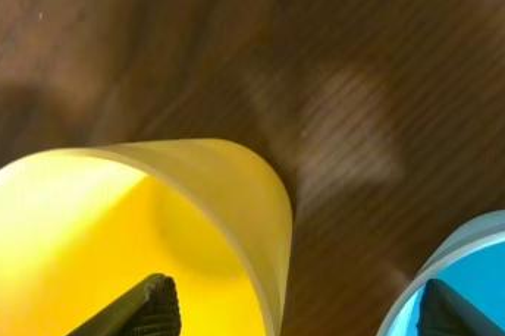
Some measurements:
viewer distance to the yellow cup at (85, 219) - 0.143 metres.
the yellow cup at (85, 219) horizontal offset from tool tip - Left by 0.062 metres.
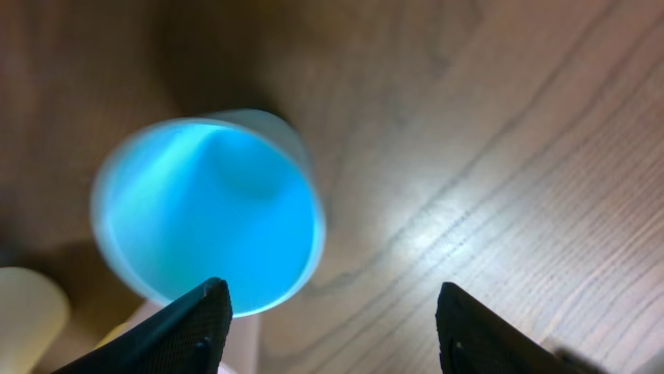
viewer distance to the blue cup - 0.172 metres.
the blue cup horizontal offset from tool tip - Left by 0.062 metres.
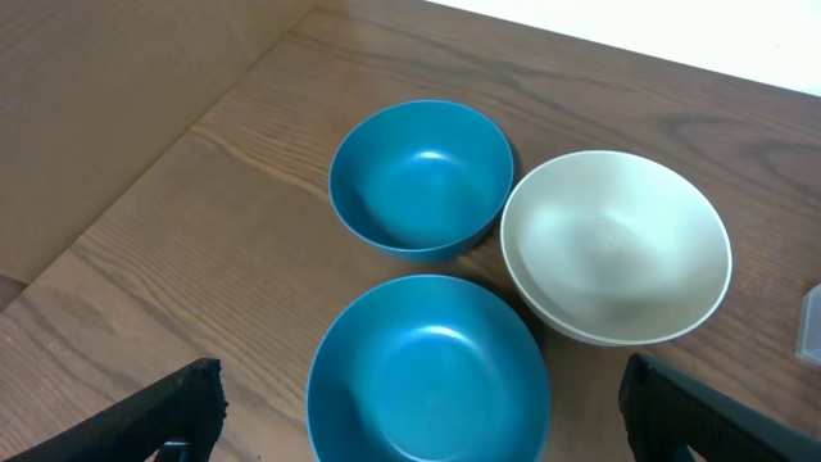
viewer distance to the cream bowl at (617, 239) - 0.387 metres.
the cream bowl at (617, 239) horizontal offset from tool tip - Right by 0.190 metres.
